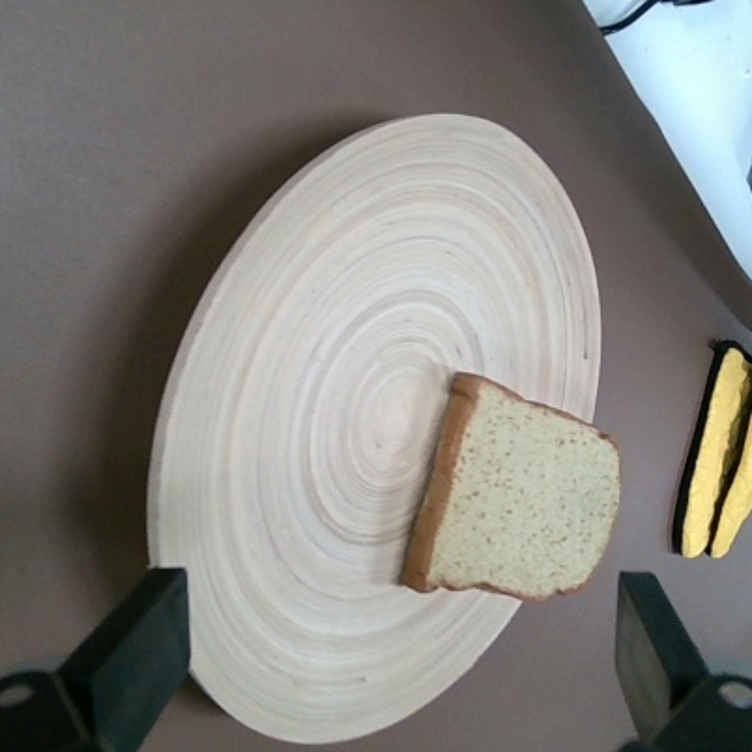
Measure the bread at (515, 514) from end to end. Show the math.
Actual size ~ 10.8 cm
Opposite edges: (495, 590), (546, 406)
Size in the image = sqrt((546 - 495)**2 + (590 - 406)**2) = 191 px
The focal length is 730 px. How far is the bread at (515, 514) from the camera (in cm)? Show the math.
Depth = focal length * actual size / size in the image = 730 * 10.8 / 191 = 41.3 cm
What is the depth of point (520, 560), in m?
0.419
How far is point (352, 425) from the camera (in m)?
0.354
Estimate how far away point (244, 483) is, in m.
0.298
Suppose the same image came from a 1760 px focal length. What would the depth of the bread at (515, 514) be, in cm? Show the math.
Depth = focal length * actual size / size in the image = 1760 * 10.8 / 191 = 99.5 cm
